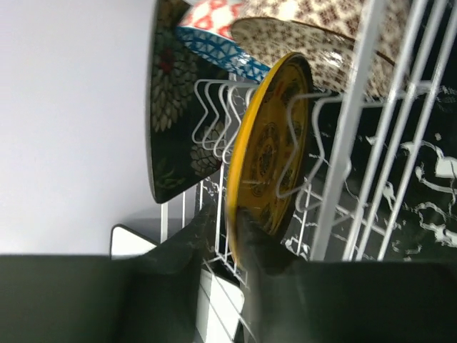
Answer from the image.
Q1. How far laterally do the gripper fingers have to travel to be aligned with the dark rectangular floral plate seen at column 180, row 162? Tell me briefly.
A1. Close to 5.7 cm left.

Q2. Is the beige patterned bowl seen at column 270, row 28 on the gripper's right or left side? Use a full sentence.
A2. For the beige patterned bowl seen at column 270, row 28, it's right.

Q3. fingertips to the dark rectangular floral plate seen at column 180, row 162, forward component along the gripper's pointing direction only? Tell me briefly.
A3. 14.2 cm in the pointing direction.

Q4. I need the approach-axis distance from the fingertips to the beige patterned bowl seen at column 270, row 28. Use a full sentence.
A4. The beige patterned bowl seen at column 270, row 28 is 14.0 cm ahead.

